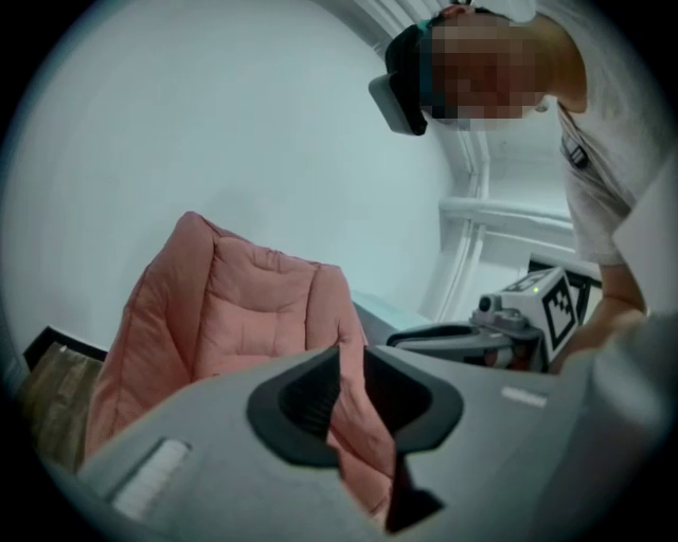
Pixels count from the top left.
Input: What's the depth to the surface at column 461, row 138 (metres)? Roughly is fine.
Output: Depth: 1.31 metres.
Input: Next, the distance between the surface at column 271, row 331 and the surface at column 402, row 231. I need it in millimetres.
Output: They're about 1321 millimetres apart.
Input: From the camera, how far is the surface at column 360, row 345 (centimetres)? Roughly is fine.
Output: Looks like 50 centimetres.
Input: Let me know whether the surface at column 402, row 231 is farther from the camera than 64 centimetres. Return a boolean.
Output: true
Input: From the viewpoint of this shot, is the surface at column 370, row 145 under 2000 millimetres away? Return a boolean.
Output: true
